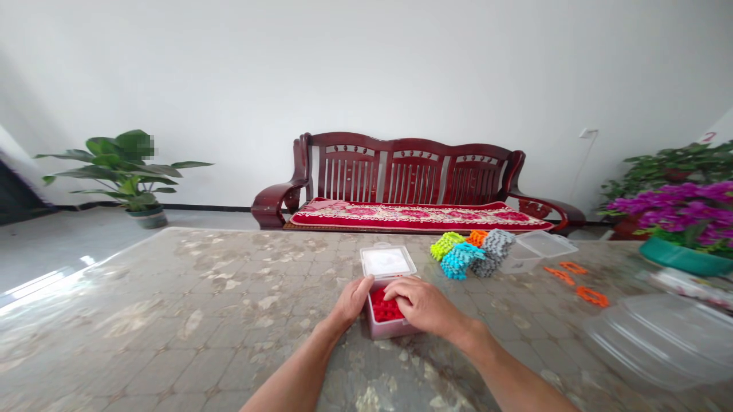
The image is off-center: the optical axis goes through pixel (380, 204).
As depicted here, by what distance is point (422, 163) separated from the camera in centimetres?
139.1

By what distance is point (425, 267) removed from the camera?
522mm

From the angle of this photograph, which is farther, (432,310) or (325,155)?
(325,155)

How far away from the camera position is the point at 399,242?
0.64 metres

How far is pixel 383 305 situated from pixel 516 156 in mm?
1678

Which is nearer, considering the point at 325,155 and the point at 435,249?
the point at 435,249

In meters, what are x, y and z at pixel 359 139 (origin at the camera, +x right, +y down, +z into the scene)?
(-0.149, -0.601, 1.265)

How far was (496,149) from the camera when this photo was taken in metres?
1.42

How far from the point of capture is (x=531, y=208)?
1313 mm

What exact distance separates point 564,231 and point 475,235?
925mm

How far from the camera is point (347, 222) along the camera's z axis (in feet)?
3.21

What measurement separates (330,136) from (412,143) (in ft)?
1.91

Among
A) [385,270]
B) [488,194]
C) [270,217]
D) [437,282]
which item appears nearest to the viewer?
[385,270]

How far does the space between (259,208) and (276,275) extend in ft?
1.80

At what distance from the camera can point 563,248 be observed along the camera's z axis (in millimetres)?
530

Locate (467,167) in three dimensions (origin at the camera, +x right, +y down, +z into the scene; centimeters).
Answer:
(69.5, -38.2, 144.1)

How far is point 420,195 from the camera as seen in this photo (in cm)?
144.0

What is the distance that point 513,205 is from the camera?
1.42 meters

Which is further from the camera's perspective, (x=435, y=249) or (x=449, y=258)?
(x=435, y=249)

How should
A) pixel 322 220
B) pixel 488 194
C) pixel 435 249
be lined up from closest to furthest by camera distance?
pixel 435 249, pixel 322 220, pixel 488 194

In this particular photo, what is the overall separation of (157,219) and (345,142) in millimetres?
1761

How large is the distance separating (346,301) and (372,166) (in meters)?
1.21

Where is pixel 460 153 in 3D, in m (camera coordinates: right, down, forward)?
(0.618, -0.517, 1.388)
